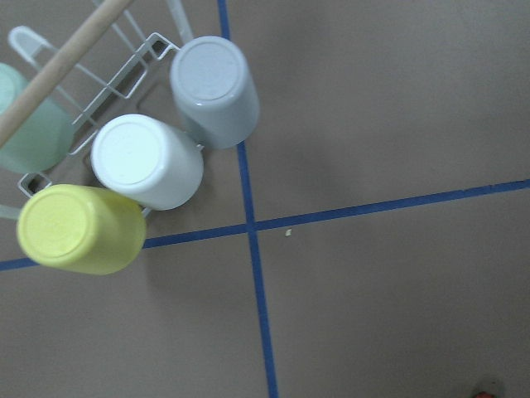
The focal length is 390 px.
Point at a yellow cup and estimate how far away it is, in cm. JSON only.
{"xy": [85, 230], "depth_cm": 26.3}
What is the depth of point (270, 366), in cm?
39.9
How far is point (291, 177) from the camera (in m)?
0.429
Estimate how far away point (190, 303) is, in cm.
41.0
